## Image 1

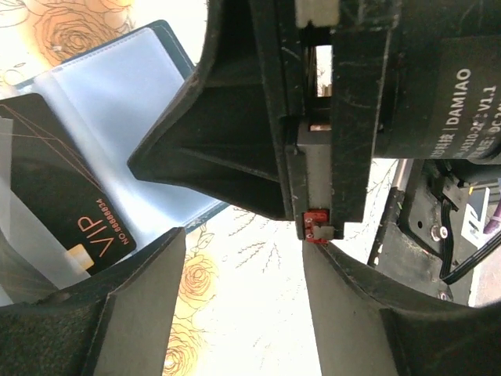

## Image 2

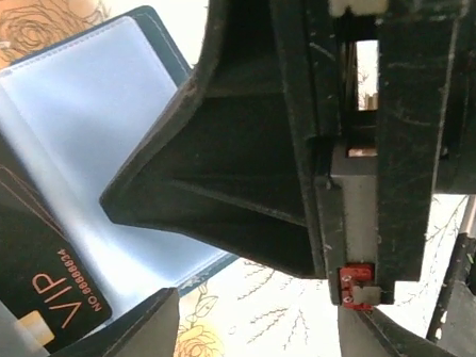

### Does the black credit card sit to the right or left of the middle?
left

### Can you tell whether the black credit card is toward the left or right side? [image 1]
left

